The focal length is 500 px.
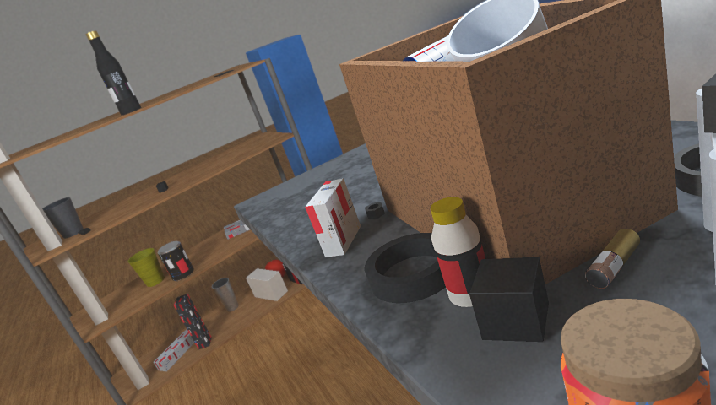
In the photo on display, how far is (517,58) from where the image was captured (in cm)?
39.4

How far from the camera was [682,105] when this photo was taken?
828 mm

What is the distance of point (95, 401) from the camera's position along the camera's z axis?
161.9cm

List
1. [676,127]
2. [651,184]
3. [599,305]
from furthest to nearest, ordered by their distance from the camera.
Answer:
[676,127] > [651,184] > [599,305]

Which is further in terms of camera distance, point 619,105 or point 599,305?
point 619,105

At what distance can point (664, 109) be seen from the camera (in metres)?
0.46

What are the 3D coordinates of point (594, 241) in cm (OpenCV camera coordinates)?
(22.7, 3.8, 47.7)

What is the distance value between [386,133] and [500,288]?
26.1 centimetres

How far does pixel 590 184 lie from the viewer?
0.46m

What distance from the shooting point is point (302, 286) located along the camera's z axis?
1845 millimetres

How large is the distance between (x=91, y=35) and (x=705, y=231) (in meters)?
1.46

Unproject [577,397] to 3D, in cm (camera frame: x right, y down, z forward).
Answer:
(11.0, 9.8, 25.1)

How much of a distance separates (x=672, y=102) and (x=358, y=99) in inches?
22.40

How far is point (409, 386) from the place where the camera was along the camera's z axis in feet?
1.42

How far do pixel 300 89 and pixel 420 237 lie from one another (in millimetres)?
2203

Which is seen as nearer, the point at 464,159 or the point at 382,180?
the point at 464,159

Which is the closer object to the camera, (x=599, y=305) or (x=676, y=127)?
(x=599, y=305)

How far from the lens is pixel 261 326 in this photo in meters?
1.70

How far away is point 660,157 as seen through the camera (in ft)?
1.57

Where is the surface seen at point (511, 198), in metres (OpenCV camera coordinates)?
(0.132, -0.003, 0.428)

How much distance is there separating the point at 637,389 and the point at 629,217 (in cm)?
30.4

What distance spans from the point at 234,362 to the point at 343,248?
1087 millimetres

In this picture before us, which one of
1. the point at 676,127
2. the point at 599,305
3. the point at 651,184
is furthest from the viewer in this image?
the point at 676,127
